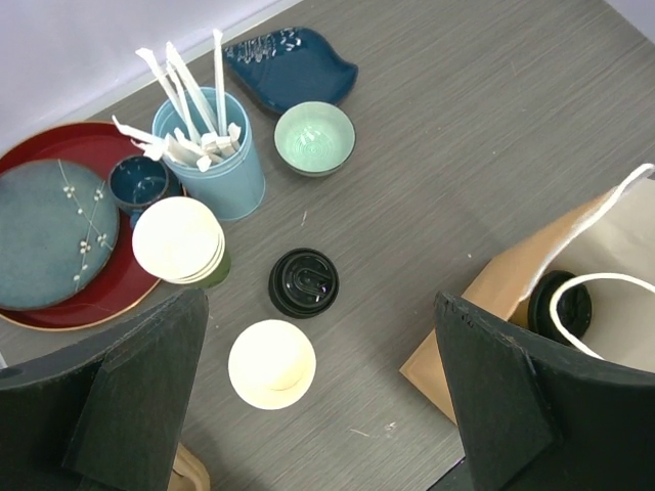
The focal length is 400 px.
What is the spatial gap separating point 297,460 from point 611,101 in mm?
725

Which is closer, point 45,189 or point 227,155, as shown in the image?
point 227,155

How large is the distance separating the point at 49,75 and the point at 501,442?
0.708 metres

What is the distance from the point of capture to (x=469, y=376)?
0.114 metres

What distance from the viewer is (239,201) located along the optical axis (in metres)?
0.525

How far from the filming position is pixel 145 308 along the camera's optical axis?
53.4 cm

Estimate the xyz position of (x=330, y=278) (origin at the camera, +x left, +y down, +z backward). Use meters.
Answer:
(-0.002, 0.039, -0.512)

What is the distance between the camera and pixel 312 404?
19.95 inches

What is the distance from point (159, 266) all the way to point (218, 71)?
0.709 feet

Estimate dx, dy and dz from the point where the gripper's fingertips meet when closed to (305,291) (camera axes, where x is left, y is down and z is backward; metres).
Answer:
(0.025, 0.036, -0.353)

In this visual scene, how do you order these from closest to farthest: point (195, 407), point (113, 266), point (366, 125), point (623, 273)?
point (623, 273) → point (195, 407) → point (113, 266) → point (366, 125)

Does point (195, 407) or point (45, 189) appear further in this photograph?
point (45, 189)

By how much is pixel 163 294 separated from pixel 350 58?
46.9 cm

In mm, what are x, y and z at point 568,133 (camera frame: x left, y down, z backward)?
(-380, -181, -630)

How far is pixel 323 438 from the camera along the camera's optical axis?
1.628ft

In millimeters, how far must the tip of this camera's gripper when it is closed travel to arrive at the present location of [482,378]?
65

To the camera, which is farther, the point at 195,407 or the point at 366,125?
the point at 366,125

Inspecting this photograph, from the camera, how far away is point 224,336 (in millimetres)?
527

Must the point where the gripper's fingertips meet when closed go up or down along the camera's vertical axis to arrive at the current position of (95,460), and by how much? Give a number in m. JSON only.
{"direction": "down", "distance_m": 0.023}

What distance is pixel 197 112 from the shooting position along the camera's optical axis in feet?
1.531

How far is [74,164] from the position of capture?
556 millimetres

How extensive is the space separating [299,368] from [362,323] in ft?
0.497

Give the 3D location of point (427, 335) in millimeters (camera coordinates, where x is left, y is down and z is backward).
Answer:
(-132, 116, -535)

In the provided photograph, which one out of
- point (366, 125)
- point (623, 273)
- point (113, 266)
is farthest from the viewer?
point (366, 125)

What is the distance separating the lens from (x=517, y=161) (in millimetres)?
613

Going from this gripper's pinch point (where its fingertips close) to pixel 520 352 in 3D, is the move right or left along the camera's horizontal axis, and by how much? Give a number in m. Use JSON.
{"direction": "right", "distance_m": 0.045}

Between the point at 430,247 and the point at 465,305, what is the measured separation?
1.504ft
